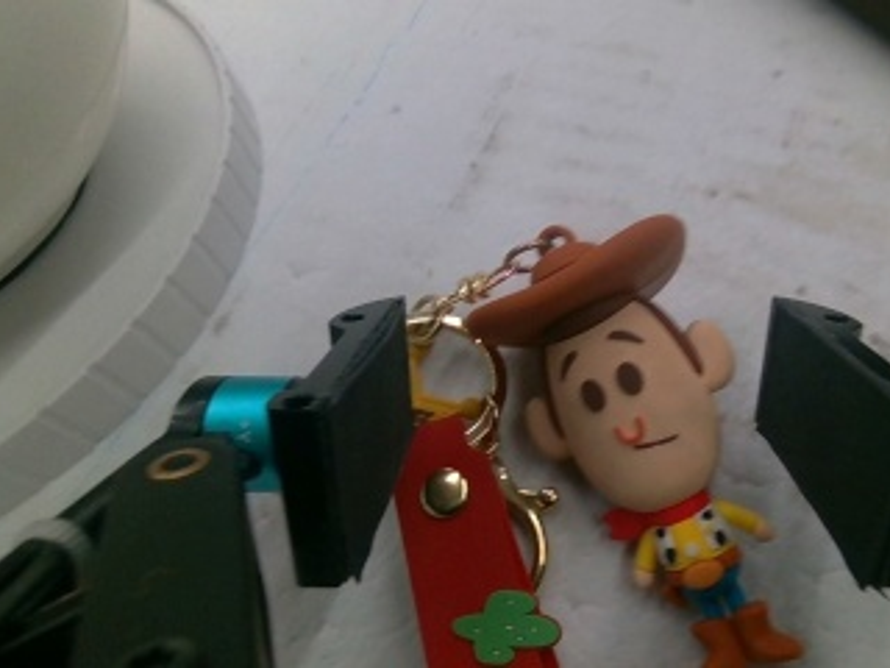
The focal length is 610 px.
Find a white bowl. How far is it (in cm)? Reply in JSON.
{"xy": [31, 51], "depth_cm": 8.4}
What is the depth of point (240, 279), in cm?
13.0
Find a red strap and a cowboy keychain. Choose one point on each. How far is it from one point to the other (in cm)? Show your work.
Red strap: at (465, 563), depth ≈ 9.2 cm
Cowboy keychain: at (621, 416), depth ≈ 9.2 cm
Gap in the image plane ≈ 3.3 cm
Depth gap = 9.2 − 9.2 = 0.0 cm
Straight-line distance = √(gap in the image plane² + depth gap²) = √(3.3² + 0.0²) = 3.3 cm
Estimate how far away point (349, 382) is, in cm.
7.1
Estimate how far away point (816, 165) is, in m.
0.146
